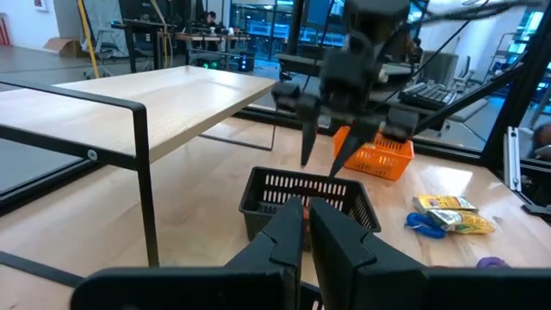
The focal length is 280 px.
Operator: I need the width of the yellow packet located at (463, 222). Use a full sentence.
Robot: Side to side, the width of the yellow packet located at (463, 222) is about 0.035 metres.
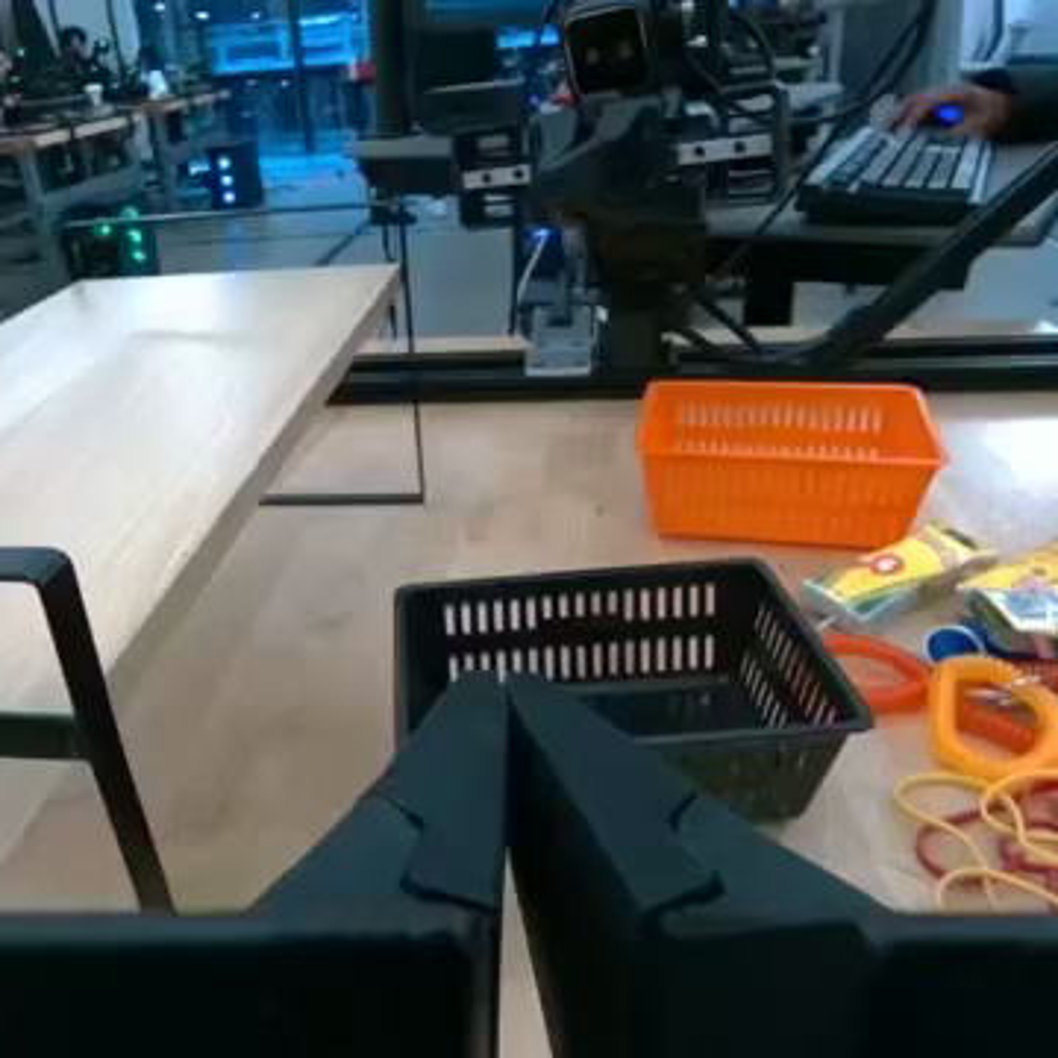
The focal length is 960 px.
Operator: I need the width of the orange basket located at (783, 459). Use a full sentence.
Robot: Side to side, the width of the orange basket located at (783, 459) is about 0.141 metres.
